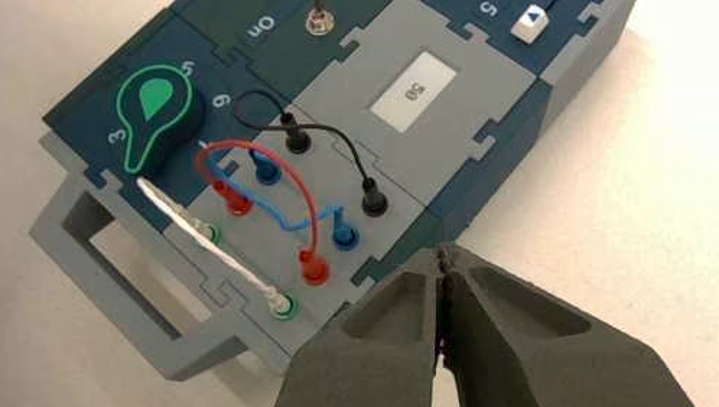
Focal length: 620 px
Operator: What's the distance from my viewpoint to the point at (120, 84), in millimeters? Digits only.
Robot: 368
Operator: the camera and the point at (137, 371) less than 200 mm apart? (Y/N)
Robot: N
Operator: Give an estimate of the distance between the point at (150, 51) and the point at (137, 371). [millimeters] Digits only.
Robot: 200
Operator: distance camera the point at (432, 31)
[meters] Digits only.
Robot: 0.354
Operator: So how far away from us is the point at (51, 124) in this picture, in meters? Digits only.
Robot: 0.364
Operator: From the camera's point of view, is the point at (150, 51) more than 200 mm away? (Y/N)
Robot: Y
